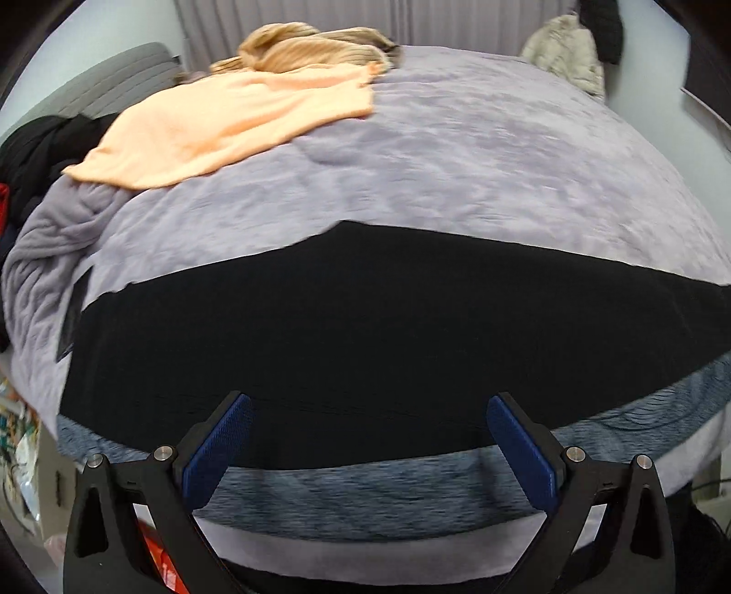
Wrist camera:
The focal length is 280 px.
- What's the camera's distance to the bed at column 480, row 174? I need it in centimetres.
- ~26.8cm
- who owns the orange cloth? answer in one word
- unknown
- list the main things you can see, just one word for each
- bed, blanket, cloths, curtain, wall, gripper
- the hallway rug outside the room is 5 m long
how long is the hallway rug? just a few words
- 5 m long
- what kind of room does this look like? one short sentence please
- it looks like a bedroom.
